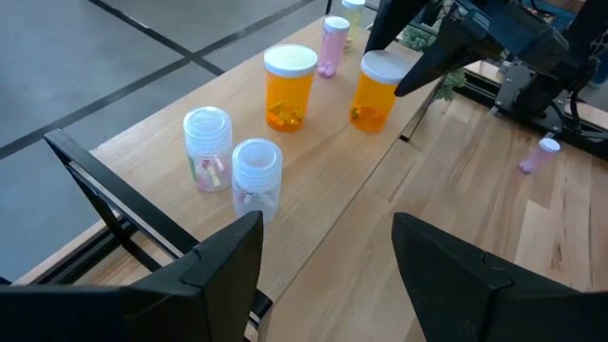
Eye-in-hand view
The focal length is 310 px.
* **required jaw opening for the white-capped orange medicine bottle (cm):** 4
* **the small light-wood shelf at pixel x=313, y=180 distance from the white-capped orange medicine bottle at pixel x=375, y=90 (cm):** 10
* **the white-capped orange medicine bottle z distance from camera (cm):** 28
